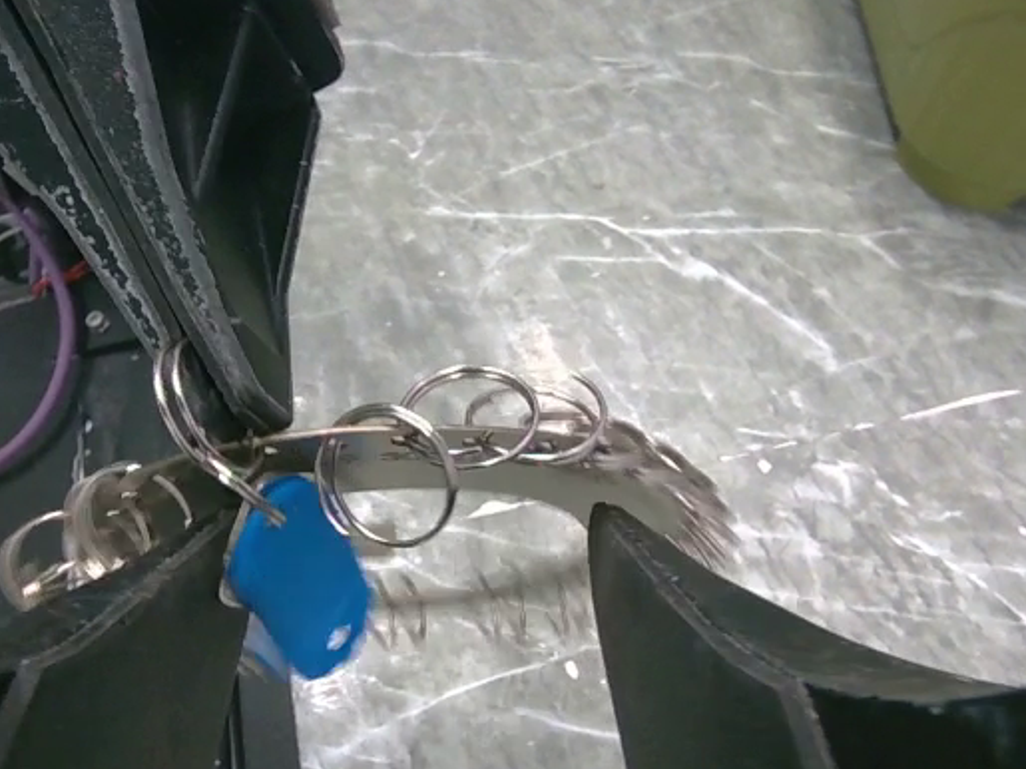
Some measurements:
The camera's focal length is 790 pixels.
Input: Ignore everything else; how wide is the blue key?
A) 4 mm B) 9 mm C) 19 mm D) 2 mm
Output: C) 19 mm
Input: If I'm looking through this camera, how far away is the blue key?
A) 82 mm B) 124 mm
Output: B) 124 mm
